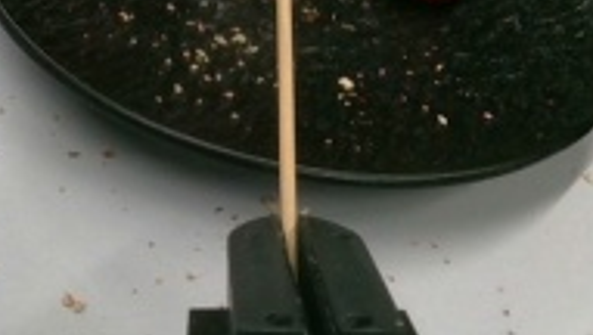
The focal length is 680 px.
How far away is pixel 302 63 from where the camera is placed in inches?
8.08

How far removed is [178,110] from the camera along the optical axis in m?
0.167

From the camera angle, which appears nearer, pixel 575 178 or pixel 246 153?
pixel 246 153

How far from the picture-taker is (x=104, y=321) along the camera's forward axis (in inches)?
5.73

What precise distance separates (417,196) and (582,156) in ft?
0.200

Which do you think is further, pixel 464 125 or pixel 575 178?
pixel 575 178

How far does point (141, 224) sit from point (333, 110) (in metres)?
0.062

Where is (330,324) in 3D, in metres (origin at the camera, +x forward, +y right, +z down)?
(0.077, 0.004, 0.018)

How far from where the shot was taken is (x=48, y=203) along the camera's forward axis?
0.163 metres

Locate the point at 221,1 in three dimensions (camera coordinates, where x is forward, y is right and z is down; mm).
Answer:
(217, -24, -52)

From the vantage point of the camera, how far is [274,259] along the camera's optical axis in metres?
0.094

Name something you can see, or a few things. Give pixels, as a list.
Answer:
- thin wooden skewer [284,51]

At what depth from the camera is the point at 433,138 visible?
18.3 centimetres

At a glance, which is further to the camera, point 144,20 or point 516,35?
point 516,35

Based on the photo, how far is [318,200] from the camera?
0.183 m

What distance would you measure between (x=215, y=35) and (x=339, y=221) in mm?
69

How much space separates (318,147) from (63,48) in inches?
2.73

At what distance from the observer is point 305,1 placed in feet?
0.747
